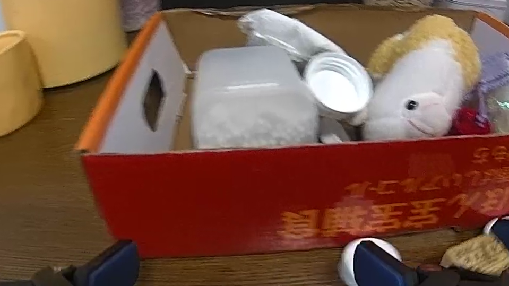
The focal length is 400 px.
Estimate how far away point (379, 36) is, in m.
0.360
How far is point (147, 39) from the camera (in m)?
0.285
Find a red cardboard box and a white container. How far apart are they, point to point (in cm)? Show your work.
Red cardboard box: pixel (163, 195), depth ≈ 17.2 cm
White container: pixel (251, 98), depth ≈ 20.5 cm
Gap in the image plane ≈ 6.1 cm
Depth gap = 20.5 - 17.2 = 3.3 cm
Distance = sqrt(gap in the image plane^2 + depth gap^2) = sqrt(6.1^2 + 3.3^2) = 6.9 cm
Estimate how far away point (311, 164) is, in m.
0.163
